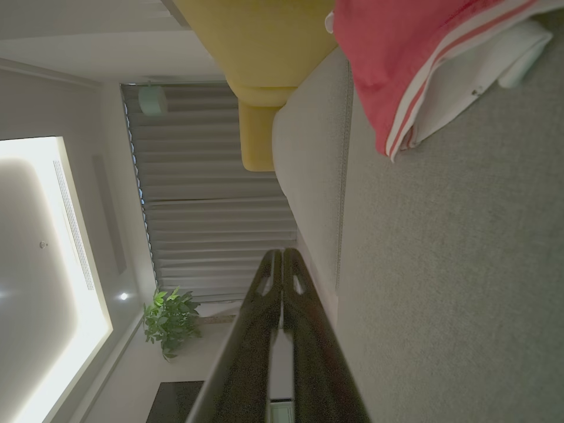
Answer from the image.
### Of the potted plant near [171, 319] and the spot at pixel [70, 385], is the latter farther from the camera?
No.

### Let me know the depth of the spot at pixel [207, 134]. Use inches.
142.8 in.

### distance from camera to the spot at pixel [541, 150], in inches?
4.6 in.

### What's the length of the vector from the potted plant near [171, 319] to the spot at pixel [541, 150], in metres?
3.695 m.

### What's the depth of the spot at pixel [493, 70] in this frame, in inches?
5.5 in.

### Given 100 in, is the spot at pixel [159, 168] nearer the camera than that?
No.

